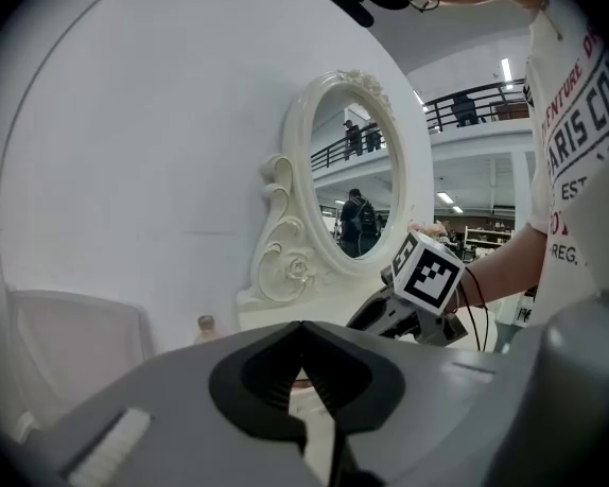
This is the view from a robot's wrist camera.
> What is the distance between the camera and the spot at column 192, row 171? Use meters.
Maybe 0.260 m.
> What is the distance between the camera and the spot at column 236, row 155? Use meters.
Maybe 0.299 m.
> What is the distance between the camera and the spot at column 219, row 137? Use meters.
Maybe 0.275 m.
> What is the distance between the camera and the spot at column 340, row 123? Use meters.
Maybe 0.434 m.
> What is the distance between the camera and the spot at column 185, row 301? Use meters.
Maybe 0.271 m.
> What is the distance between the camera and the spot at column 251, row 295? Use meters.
Maybe 0.314 m.
